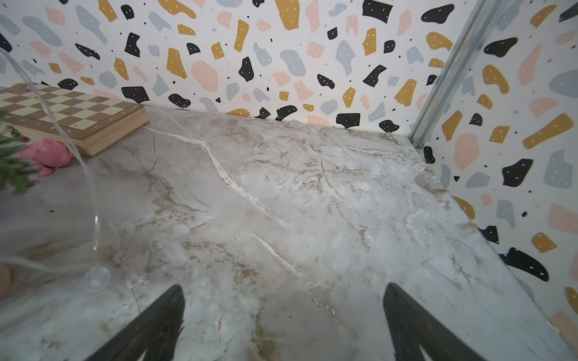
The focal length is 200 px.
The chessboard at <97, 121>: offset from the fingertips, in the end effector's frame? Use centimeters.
29.2 cm to the left, then 2.4 cm up, then 25.1 cm forward
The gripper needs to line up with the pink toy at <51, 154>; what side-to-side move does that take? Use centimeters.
30.5 cm to the left
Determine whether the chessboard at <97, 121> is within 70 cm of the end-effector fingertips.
yes
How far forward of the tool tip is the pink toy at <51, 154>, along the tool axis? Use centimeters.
approximately 18.2 cm
